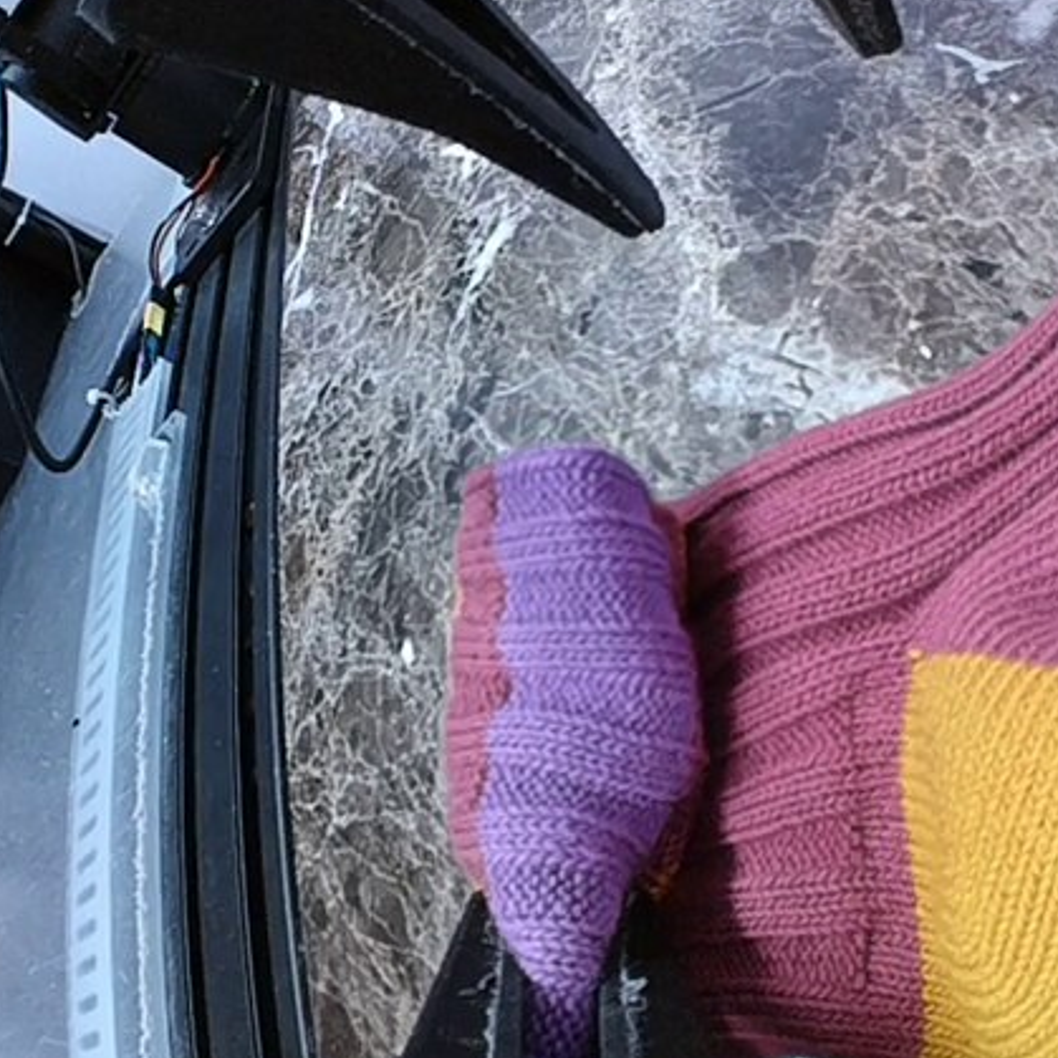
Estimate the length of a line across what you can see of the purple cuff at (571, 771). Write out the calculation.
True size ≈ 2.1 cm
Endpoints: (488, 767), (695, 778)
Size in pixels = √((695 − 488)² + (778 − 767)²) = 207 px
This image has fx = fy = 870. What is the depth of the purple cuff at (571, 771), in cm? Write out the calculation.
Distance from the camera = focal length × true size / size in pixels = 870 × 2.1 / 207 = 8.8 cm
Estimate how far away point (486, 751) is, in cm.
8.7
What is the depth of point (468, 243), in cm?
19.6
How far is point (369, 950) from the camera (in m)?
0.13
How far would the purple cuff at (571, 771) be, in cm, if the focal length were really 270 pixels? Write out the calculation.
Distance from the camera = focal length × true size / size in pixels = 270 × 2.1 / 207 = 2.7 cm
